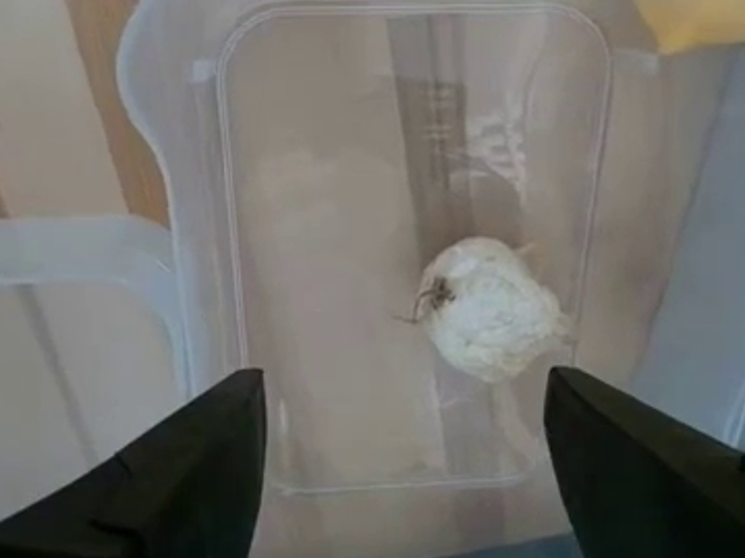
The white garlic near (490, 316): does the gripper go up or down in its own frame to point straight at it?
Down.

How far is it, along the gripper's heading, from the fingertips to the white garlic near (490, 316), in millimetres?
Roughly 83 mm.

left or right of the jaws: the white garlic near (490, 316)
Right.

